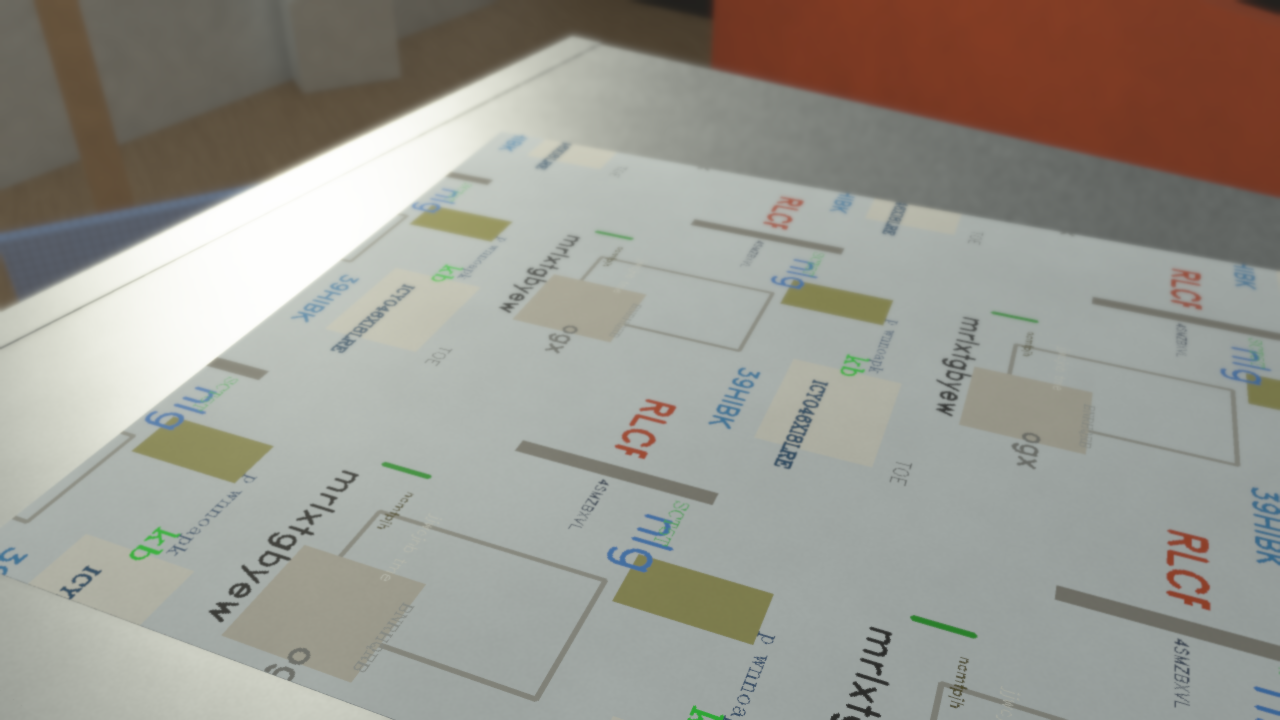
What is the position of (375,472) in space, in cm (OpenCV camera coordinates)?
(-5.3, 2.3, 22.3)

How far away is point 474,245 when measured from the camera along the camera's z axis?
0.299 meters

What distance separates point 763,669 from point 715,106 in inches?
9.55

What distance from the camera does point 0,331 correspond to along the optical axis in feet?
0.860

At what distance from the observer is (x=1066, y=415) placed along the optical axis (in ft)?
0.789

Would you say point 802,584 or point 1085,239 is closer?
point 802,584

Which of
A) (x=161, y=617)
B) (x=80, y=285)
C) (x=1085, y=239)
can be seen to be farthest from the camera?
(x=1085, y=239)

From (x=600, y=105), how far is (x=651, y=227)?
0.090 metres

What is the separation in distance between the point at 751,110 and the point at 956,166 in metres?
0.074

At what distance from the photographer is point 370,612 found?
7.57 inches

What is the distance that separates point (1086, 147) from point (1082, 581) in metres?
0.647

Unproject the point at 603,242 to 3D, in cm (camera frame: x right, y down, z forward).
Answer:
(-1.0, -3.2, 30.1)

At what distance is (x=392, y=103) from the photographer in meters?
3.754

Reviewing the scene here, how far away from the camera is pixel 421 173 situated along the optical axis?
0.336 metres

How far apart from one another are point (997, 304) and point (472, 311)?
0.131 metres

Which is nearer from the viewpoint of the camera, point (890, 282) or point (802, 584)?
point (802, 584)

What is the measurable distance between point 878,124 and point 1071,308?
0.388ft

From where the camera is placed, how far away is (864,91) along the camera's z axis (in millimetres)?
977

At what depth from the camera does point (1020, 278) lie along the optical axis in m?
0.288

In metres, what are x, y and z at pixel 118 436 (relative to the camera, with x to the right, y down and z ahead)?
(-0.109, 0.016, 0.231)

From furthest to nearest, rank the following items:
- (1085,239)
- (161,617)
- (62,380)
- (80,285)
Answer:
(1085,239) → (80,285) → (62,380) → (161,617)

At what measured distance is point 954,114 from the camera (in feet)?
2.897

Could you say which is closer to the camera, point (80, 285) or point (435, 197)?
point (80, 285)
